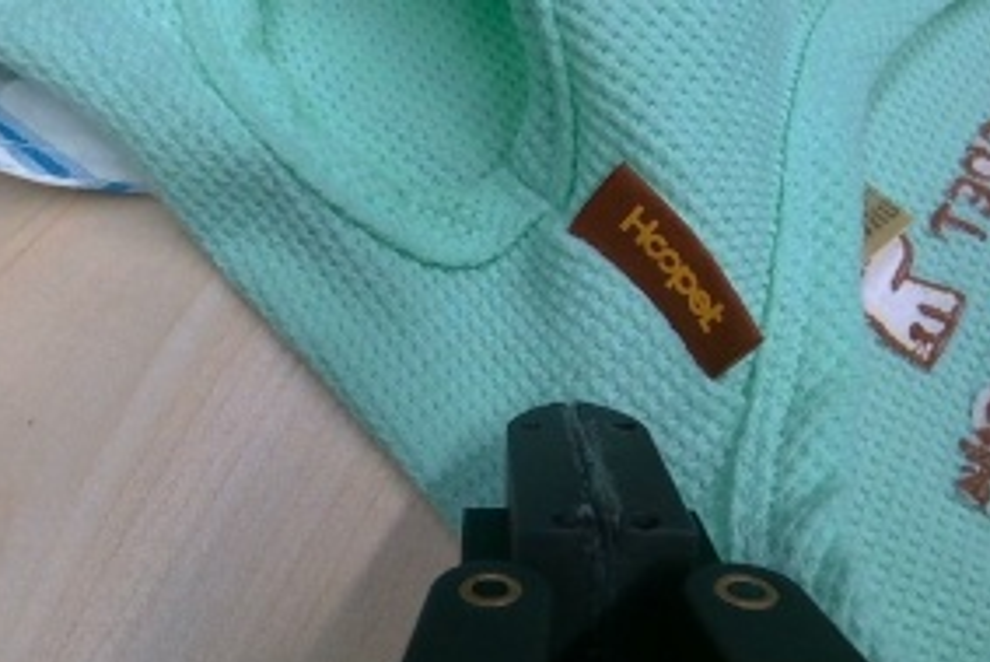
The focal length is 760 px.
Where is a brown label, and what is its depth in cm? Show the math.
Position in the image: (666, 267)
Endpoints: (596, 194), (746, 351)
Size in the image = √((746 - 596)² + (351 - 194)²) = 217 px
Real size ≈ 3.0 cm
Depth = focal length · real size / size in the image = 760 · 3.0 / 217 = 10.5 cm
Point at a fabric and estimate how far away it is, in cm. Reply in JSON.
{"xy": [463, 159], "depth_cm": 10.9}
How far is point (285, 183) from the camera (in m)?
0.109
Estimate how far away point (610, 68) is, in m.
0.116
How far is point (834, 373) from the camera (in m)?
0.100
